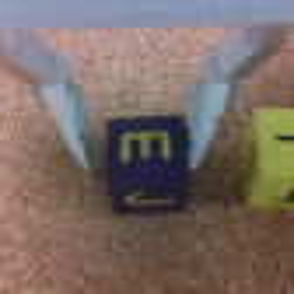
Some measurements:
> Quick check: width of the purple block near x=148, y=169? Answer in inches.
That'd be about 1.3 inches.
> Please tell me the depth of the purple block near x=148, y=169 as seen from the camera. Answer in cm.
Roughly 15.3 centimeters.
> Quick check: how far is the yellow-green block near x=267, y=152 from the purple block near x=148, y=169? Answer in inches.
Estimated: 1.9 inches.
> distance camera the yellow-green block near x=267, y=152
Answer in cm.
15.2 centimeters or so.
